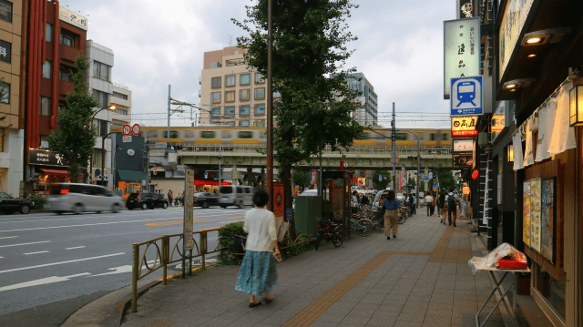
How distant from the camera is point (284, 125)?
13.9 m

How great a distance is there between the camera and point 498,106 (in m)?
12.7

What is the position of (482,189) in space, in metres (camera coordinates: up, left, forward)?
(-0.98, -7.35, 18.98)

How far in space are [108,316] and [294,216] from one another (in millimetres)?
9635

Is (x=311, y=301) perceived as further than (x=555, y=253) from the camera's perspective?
Yes

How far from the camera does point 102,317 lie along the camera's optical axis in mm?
6660

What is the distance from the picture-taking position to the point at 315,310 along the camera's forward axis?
22.9ft

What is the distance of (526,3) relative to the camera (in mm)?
5707

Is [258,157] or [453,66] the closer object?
[453,66]

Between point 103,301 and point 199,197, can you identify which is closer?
point 103,301

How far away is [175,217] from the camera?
90.1 ft

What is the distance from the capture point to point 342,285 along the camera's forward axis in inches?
346

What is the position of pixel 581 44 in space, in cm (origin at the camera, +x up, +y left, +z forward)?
(120, -292, 496)

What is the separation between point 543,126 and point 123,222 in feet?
66.6

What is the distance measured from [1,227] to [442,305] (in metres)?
17.6

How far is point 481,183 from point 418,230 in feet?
12.6

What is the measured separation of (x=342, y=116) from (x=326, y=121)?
22.4 inches

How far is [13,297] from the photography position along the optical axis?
7777mm

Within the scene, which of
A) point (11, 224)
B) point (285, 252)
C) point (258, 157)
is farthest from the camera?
point (258, 157)

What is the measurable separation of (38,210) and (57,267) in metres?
23.6

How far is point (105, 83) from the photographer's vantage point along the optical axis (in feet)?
169

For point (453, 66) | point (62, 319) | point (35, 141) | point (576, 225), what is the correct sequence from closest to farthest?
1. point (576, 225)
2. point (62, 319)
3. point (453, 66)
4. point (35, 141)

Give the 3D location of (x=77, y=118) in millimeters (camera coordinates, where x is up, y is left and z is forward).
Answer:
(3035, 14527, 33531)
